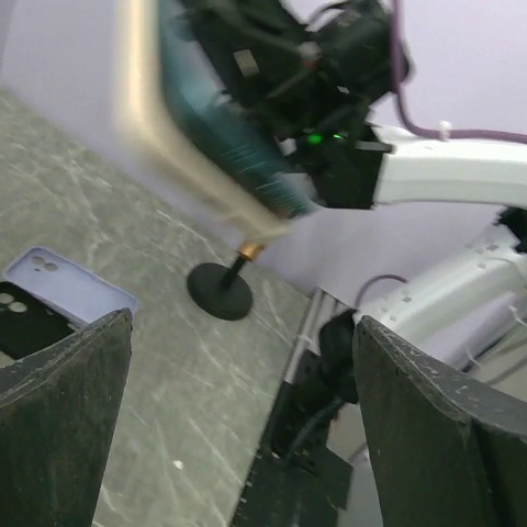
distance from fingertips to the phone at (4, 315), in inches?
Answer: The gap is 17.6 inches.
